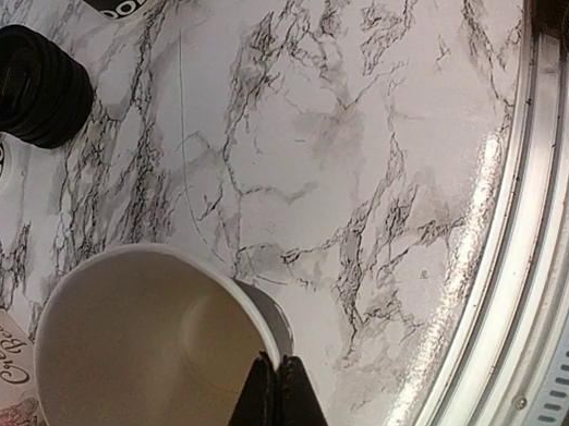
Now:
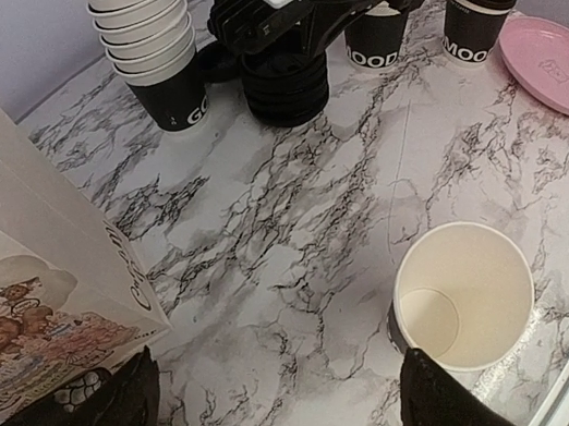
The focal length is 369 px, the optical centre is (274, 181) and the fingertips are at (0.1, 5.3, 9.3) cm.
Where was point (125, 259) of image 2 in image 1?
out of view
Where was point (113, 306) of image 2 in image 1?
out of view
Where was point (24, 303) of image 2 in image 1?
out of view
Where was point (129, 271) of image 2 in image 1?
out of view
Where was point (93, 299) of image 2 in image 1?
out of view
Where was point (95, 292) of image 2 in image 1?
out of view
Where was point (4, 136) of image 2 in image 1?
out of view
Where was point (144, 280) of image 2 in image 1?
[24, 347]
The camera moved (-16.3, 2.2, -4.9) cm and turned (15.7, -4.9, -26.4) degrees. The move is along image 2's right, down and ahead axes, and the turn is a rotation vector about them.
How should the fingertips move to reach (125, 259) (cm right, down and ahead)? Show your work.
Same point in image 1: out of view, so can't triangulate
Depth by eye ≈ 27.6 cm
Right of the camera ≈ -12.0 cm
Down from the camera ≈ 6.3 cm
From the fingertips = (right, down, depth) − fingertips = (-12.0, 6.3, 27.6) − (0.1, 5.3, 9.3) = (-12.1, 1.0, 18.3) cm
If I closed now, would that point be between the fingertips? no
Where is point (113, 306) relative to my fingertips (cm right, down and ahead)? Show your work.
Same point in image 1: out of view, so can't triangulate
Depth by eye ≈ 21.7 cm
Right of the camera ≈ -10.6 cm
Down from the camera ≈ 8.2 cm
From the fingertips = (right, down, depth) − fingertips = (-10.6, 8.2, 21.7) − (0.1, 5.3, 9.3) = (-10.7, 2.9, 12.4) cm
If I closed now, would that point be between the fingertips? no
